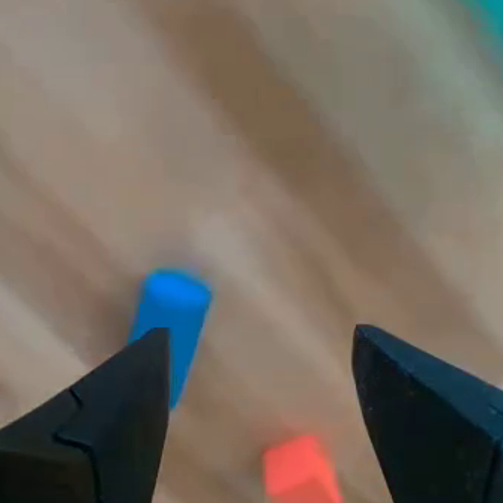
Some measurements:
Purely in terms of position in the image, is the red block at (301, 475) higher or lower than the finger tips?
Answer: Lower.
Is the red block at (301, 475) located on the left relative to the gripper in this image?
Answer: No.
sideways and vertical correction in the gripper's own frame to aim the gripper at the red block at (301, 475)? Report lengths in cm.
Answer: 3.0 centimeters right, 13.0 centimeters down.
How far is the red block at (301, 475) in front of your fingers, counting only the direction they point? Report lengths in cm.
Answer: 9.5 centimeters.
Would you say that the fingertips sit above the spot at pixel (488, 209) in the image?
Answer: No.
